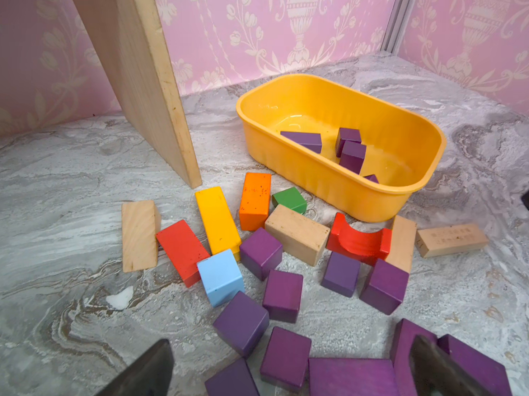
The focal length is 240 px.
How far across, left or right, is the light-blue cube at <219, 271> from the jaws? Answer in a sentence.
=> The lateral move that lines the hand up with the light-blue cube at <219, 271> is 61 mm left.
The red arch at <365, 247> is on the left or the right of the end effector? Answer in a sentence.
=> To reach the red arch at <365, 247>, the hand has to go right.
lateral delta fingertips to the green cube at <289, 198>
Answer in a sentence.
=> To line the gripper up with the green cube at <289, 198>, it needs to move 4 mm left.
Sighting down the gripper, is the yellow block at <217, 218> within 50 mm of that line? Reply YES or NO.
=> NO
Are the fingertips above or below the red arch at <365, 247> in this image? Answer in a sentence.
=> The fingertips appear below the red arch at <365, 247> in the image.
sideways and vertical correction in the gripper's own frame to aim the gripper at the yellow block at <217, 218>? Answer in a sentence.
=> In the tool frame, pointing the fingers straight at the yellow block at <217, 218> calls for a shift of 79 mm left and 33 mm down.
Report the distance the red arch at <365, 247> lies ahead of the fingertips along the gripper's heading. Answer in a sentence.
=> Looking down the gripper's axis, the fingertips are behind the red arch at <365, 247> by 143 mm.
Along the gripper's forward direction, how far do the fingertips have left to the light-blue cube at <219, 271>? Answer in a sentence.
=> The forward distance from the fingertips along the approach axis to the light-blue cube at <219, 271> is 97 mm.
